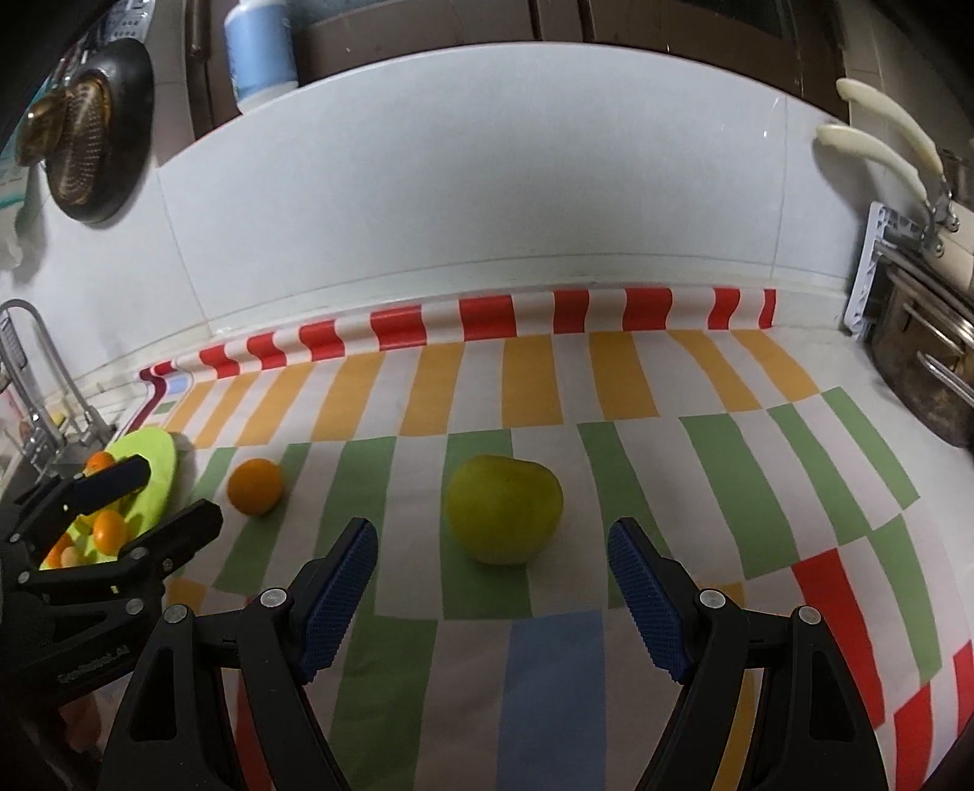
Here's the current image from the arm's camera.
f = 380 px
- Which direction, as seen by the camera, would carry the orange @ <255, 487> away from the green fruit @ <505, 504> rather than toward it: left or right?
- Left.
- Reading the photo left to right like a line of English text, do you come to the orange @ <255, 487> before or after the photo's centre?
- Before.
